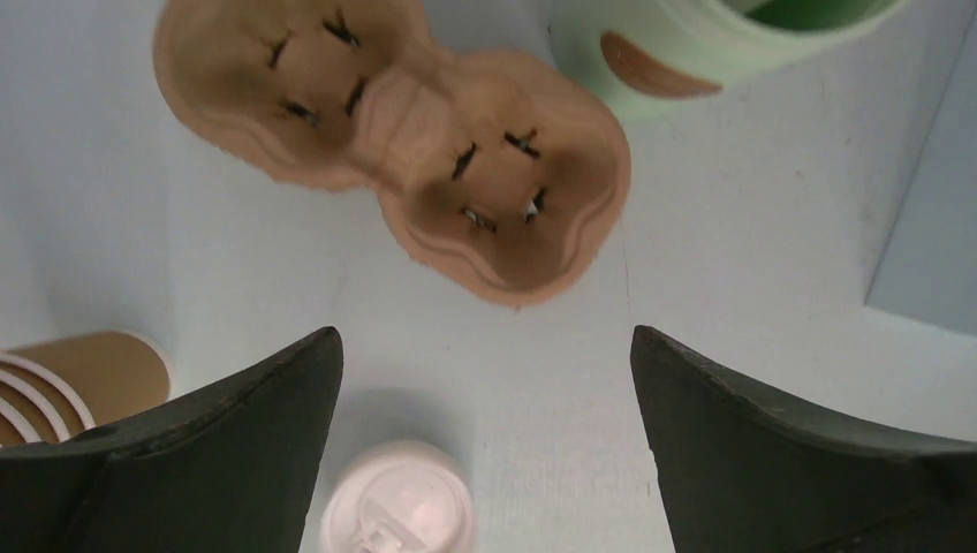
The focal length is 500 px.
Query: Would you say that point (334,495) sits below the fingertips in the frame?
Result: Yes
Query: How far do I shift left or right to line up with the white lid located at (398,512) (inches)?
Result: Left: 2.2 inches
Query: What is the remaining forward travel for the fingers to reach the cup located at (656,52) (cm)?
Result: About 11.4 centimetres
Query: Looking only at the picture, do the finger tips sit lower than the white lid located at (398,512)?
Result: No
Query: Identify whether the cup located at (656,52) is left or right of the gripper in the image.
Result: Right
